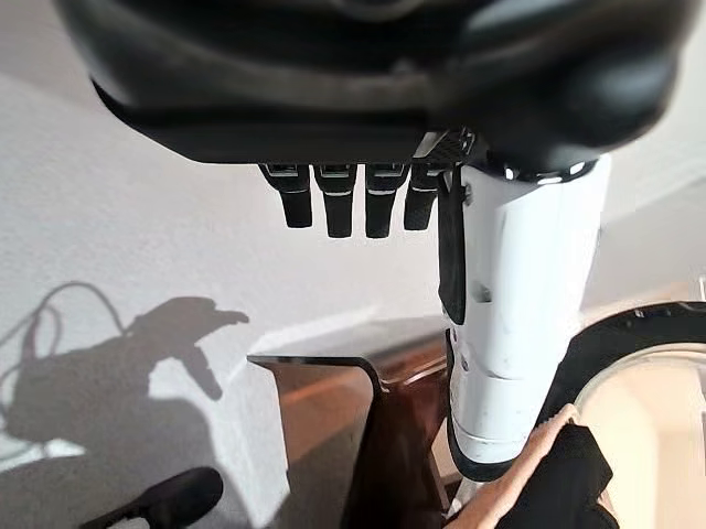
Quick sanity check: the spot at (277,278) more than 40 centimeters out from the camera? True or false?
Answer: True.
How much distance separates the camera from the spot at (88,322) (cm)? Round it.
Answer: Approximately 47 centimeters.
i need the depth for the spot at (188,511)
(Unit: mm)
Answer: Approximately 449 millimeters.
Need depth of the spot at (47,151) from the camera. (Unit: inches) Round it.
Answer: Approximately 19 inches.
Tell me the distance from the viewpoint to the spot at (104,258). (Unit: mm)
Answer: Approximately 502 millimeters.
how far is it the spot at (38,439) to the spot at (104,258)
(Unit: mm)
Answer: Approximately 232 millimeters.
